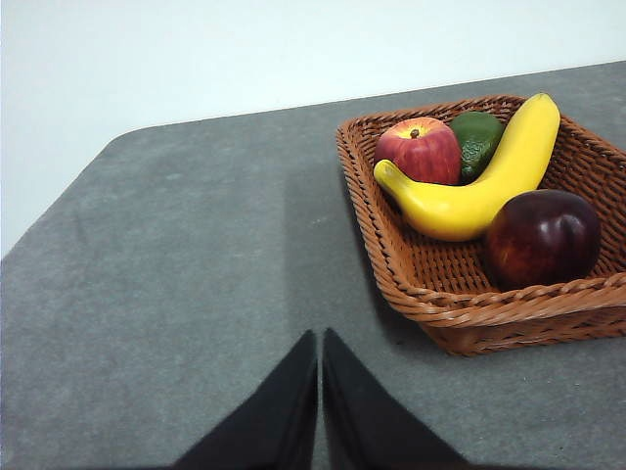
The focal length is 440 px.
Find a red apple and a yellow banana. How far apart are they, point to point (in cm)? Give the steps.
Red apple: pixel (423, 147), depth ~ 33.5 cm
Yellow banana: pixel (446, 212), depth ~ 30.0 cm
Offset across the image ~ 5.2 cm
Depth offset = 33.5 - 30.0 = 3.5 cm
Distance = sqrt(offset across the image**2 + depth offset**2) = sqrt(5.2**2 + 3.5**2) = 6.3 cm
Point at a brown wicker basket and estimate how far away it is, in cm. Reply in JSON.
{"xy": [433, 281], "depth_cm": 30.0}
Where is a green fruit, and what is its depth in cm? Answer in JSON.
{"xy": [479, 129], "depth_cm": 38.3}
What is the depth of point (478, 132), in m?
0.38
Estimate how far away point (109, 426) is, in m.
0.25
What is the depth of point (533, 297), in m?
0.21
